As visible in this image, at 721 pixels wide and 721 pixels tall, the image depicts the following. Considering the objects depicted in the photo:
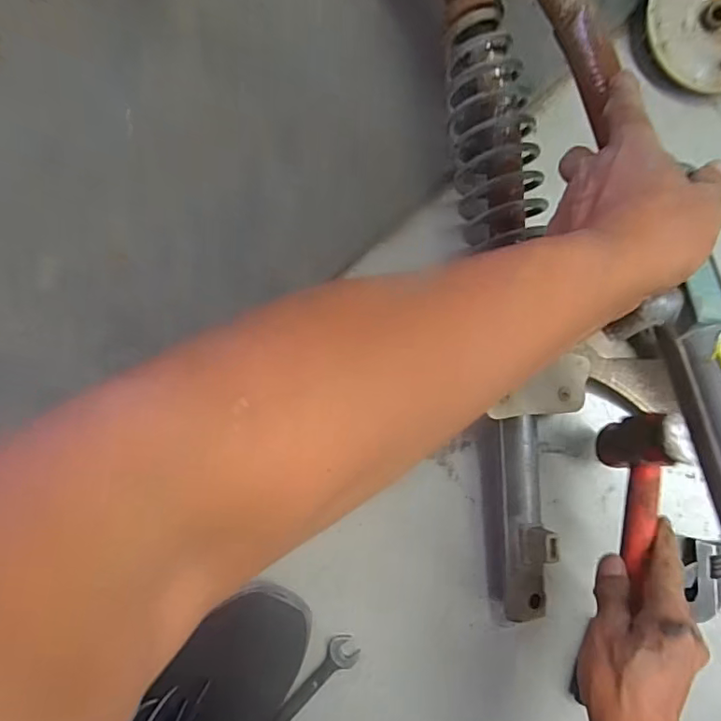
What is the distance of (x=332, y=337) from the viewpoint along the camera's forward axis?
7.21 inches

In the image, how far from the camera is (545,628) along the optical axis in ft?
1.537

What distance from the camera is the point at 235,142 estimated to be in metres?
0.558

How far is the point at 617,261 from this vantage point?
0.242 meters

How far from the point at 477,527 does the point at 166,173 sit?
0.420 meters

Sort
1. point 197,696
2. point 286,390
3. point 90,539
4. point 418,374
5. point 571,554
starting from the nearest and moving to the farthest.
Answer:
point 90,539
point 286,390
point 418,374
point 197,696
point 571,554

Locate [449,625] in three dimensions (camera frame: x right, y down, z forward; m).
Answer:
(0.083, 0.247, 0.477)

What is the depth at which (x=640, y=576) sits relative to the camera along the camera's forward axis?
1.207 ft

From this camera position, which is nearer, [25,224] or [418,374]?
[418,374]

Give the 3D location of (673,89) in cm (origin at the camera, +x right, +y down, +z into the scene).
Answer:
(31.1, -26.1, 55.2)

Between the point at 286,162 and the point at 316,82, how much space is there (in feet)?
0.261

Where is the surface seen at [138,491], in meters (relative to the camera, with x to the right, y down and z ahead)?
(-0.055, 0.035, 0.147)

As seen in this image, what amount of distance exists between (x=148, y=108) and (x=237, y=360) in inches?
18.66

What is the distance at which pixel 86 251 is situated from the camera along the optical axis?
1.757ft

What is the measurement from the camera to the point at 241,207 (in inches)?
21.52

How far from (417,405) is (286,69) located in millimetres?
469

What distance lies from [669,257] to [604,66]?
0.199 metres

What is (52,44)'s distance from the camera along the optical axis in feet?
1.878

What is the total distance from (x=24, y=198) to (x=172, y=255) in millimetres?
127

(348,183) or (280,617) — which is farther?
(348,183)

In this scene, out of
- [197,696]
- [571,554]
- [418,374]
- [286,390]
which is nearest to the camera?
[286,390]

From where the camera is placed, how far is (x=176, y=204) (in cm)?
54.5

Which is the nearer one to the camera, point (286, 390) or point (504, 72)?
point (286, 390)
